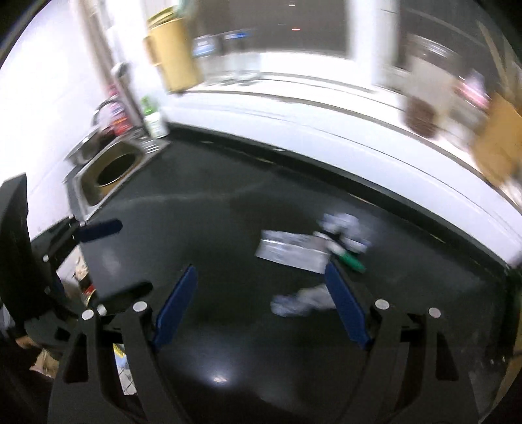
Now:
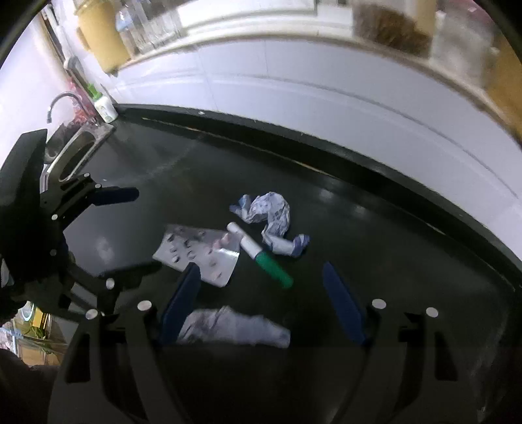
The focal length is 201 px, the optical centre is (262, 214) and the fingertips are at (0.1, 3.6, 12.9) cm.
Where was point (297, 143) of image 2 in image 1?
[361, 184]
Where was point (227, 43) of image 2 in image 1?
[322, 108]
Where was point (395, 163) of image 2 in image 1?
[421, 201]
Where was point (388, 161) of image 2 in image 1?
[415, 199]
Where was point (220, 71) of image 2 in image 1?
[309, 125]
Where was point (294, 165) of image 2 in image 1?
[352, 198]
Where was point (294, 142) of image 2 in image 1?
[359, 184]
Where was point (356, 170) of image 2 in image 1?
[394, 204]
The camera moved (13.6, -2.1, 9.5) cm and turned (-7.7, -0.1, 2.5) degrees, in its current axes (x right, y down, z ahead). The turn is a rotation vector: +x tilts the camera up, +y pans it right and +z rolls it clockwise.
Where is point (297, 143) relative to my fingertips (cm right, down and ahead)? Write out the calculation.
Match in image 1: (361, 184)
Lens distortion: too large to triangulate
Estimated depth ≈ 24.7 cm
Right of the camera ≈ 4.5 cm
Down from the camera ≈ -9.2 cm
From the fingertips = (right, down, depth) − fingertips = (4.5, -9.2, 24.7) − (0.1, 3.6, 12.9) = (4.4, -12.8, 11.8) cm
If I closed now, would that point be between the fingertips? no
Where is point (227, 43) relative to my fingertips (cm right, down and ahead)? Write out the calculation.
Match in image 1: (322, 108)
Lens distortion: too large to triangulate
Estimated depth ≈ 17.4 cm
Right of the camera ≈ -4.2 cm
Down from the camera ≈ -20.6 cm
From the fingertips = (right, down, depth) − fingertips = (-4.2, -20.6, 17.4) − (0.1, 3.6, 12.9) = (-4.3, -24.2, 4.5) cm
If I closed now, would that point be between the fingertips? no
